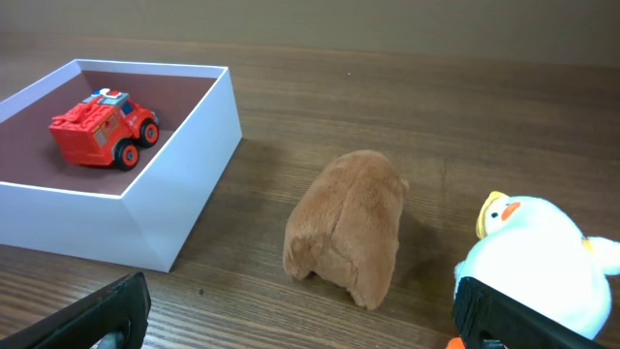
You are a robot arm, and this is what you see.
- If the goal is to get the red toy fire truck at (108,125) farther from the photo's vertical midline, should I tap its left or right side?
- Right.
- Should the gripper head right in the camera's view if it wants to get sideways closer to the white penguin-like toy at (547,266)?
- Yes.
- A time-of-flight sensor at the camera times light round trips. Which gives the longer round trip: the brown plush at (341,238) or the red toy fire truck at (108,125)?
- The red toy fire truck.
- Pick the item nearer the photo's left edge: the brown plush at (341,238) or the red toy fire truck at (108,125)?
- The red toy fire truck.
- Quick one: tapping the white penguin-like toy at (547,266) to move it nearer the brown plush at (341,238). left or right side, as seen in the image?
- Right.
